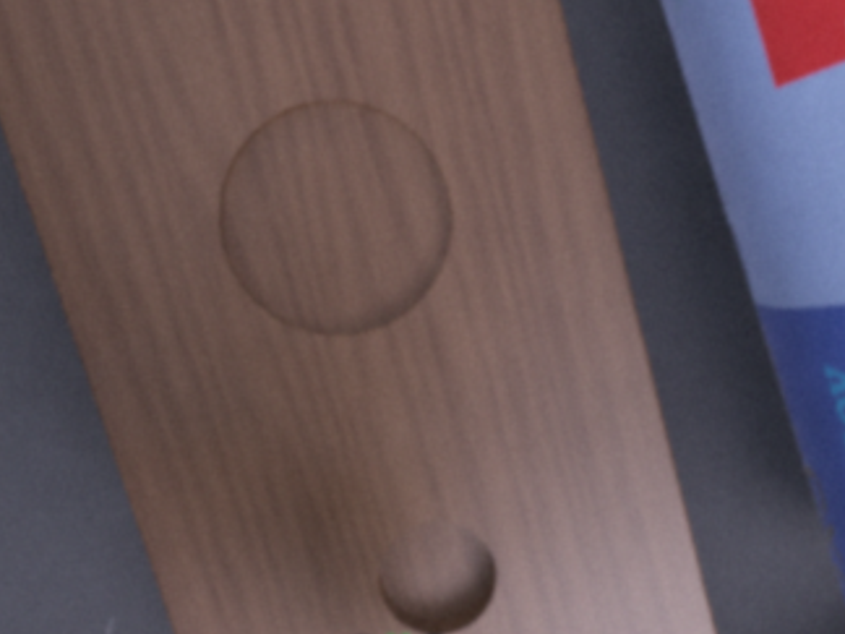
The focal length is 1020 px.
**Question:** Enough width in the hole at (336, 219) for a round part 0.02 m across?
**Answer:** yes

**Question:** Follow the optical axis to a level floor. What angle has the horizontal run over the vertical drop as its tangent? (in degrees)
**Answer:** 4

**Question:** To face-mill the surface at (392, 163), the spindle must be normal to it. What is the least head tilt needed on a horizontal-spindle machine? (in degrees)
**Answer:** 90

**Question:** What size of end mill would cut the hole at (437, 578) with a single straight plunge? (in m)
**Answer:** 0.02

